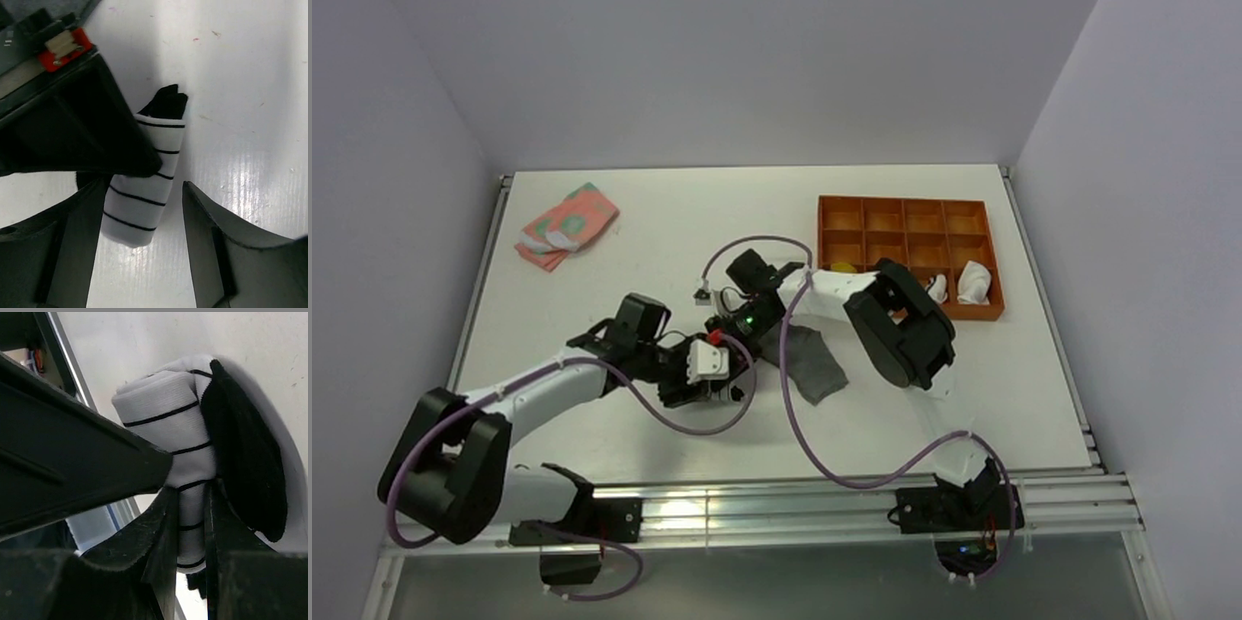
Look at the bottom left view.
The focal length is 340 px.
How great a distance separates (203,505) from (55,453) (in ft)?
0.189

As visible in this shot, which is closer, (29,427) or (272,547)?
(29,427)

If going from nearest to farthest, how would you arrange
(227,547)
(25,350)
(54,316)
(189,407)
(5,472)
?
(227,547) < (5,472) < (189,407) < (54,316) < (25,350)

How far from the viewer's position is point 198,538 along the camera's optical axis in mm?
134

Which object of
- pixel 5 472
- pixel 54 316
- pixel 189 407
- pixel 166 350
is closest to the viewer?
pixel 5 472

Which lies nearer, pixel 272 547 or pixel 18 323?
pixel 272 547

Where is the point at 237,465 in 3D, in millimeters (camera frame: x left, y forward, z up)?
(-31, 121, 0)

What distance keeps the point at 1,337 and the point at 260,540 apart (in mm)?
339

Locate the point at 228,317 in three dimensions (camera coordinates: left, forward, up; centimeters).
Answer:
(-2.6, 11.5, 5.3)

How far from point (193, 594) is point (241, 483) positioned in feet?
0.538

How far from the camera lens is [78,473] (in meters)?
0.108

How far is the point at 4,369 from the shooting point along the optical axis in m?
0.098

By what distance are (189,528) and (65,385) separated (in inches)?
9.46

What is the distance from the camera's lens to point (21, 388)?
0.104 metres

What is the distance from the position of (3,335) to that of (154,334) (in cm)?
23.0

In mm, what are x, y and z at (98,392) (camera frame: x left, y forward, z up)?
(45, 282, 60)

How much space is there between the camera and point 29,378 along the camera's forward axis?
0.101 m

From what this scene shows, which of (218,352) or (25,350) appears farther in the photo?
(25,350)

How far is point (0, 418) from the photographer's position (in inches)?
4.08

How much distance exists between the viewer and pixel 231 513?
0.327 ft

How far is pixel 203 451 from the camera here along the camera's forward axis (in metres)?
0.126

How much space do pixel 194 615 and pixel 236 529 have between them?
21.1cm

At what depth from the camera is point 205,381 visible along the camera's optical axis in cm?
12.2
